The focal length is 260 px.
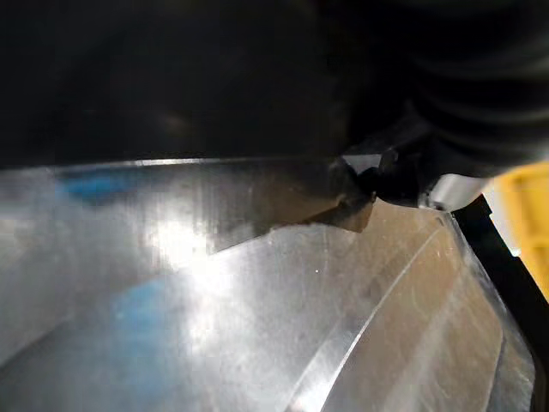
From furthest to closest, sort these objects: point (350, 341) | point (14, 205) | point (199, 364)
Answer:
point (350, 341) > point (199, 364) > point (14, 205)

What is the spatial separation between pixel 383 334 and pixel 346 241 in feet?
0.14

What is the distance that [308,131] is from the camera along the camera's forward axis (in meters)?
0.07

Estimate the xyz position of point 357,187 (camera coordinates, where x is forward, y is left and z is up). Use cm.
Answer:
(9.5, -2.7, 1.0)

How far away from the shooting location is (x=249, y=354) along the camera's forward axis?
0.222 ft

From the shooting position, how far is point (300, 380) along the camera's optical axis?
7.7 centimetres

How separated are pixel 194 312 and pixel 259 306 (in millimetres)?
16

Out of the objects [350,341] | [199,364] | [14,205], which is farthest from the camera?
[350,341]

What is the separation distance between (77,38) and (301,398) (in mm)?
98

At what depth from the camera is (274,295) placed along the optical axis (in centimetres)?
6.9

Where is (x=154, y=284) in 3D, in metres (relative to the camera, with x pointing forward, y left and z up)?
(0.056, 0.028, -0.015)

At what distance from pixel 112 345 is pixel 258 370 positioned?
38mm

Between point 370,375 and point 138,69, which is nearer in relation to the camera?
point 138,69

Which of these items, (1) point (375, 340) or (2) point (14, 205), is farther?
(1) point (375, 340)

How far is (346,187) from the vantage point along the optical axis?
91mm

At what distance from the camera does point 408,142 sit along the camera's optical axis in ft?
0.23

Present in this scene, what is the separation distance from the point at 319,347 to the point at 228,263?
3.7cm

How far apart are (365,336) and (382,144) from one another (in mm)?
68

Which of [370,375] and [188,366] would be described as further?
[370,375]

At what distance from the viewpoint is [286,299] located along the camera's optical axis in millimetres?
70

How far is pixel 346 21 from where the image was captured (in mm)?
45

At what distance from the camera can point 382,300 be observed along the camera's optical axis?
10.7 cm

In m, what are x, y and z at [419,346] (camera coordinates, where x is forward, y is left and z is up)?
(0.117, -0.061, -0.060)
